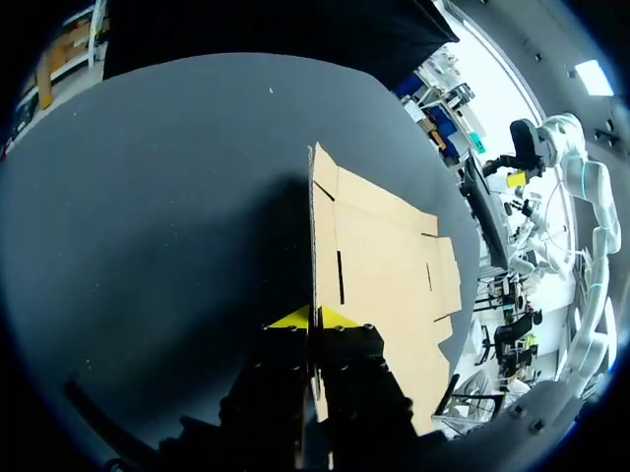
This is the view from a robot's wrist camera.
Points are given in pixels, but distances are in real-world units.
Query: Can you measure pixel (477, 115) to pixel (230, 190)? A rough figure will do. Spell it out.
Result: four hundred sixty-nine centimetres
Query: depth check: pixel (286, 147) vs pixel (185, 216), which is farther
Result: pixel (286, 147)
Query: Where along the depth axis is pixel (230, 190), counting from the camera? A rough figure will do. Spell it out.
Result: sixteen centimetres
Query: how far past pixel (153, 319) is pixel (226, 118), depth-wise
A rough figure will do. Spell it out.
Result: eight centimetres
Query: What's the depth to pixel (477, 115)? A rough figure will do. Spell it out.
Result: two hundred sixty-nine centimetres
